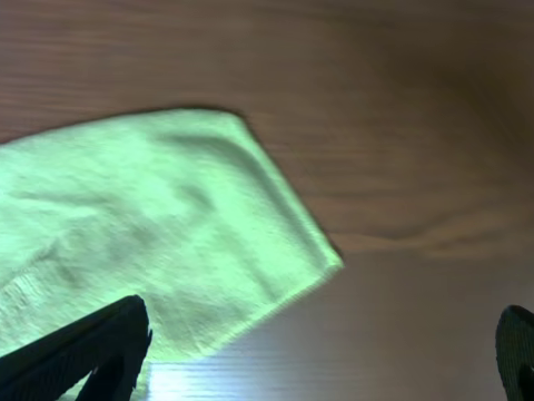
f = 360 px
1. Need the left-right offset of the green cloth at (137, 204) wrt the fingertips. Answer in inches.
left by 5.6
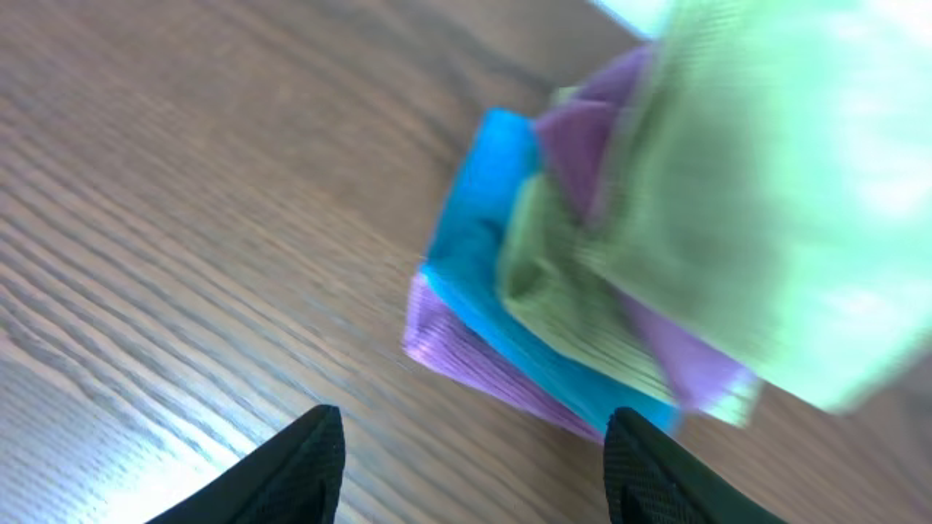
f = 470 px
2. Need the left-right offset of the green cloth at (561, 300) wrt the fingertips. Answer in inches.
right by 1.4
